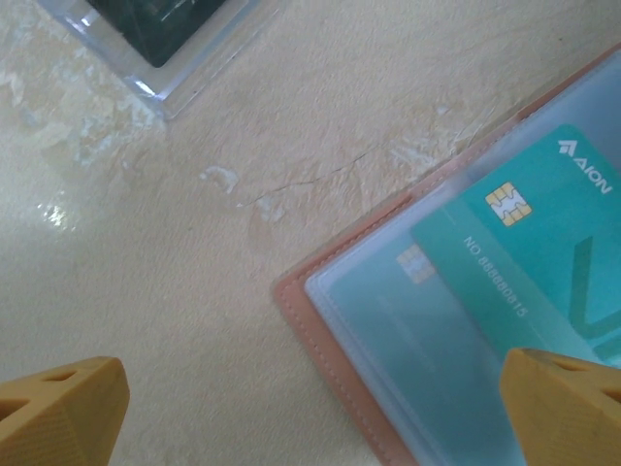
How far and in which direction is the teal credit card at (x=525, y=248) from the gripper's fingertips? Give it as x, y, z in millimeters using camera axes x right, y down, z forward.
[63, -29, 15]
